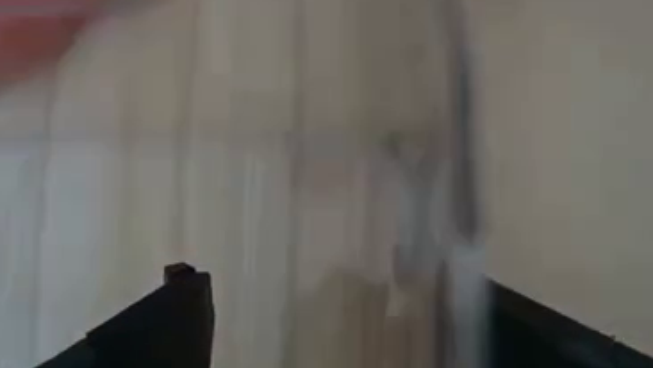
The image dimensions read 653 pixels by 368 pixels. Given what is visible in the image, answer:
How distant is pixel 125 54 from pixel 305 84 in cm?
6.9

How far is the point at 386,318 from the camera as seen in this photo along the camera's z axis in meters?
0.171

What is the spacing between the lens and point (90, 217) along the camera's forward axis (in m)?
0.200

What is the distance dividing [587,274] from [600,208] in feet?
0.060

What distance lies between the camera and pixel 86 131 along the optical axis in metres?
0.205

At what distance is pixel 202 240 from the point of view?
188 millimetres

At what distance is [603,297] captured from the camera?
0.159 m

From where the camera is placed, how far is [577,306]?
0.526 ft

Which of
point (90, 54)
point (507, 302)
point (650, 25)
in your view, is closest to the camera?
point (507, 302)

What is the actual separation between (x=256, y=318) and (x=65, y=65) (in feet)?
0.390

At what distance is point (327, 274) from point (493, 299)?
89mm

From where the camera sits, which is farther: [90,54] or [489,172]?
[90,54]

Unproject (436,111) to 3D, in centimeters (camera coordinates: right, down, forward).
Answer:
(3.2, -2.2, 17.6)

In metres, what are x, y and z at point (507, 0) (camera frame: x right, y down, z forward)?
(0.053, -0.054, 0.175)

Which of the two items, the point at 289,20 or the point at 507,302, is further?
the point at 289,20

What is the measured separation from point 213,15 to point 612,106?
12.8cm

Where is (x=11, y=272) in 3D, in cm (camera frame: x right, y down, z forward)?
(-11.7, 3.3, 20.5)

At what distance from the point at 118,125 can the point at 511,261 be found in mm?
138

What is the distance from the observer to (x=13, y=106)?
21.6 cm

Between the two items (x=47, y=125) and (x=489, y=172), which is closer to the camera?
(x=489, y=172)

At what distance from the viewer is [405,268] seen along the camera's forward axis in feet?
0.565

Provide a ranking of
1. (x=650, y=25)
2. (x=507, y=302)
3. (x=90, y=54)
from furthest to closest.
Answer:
(x=90, y=54) > (x=650, y=25) > (x=507, y=302)

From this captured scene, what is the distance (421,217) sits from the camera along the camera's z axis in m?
0.173
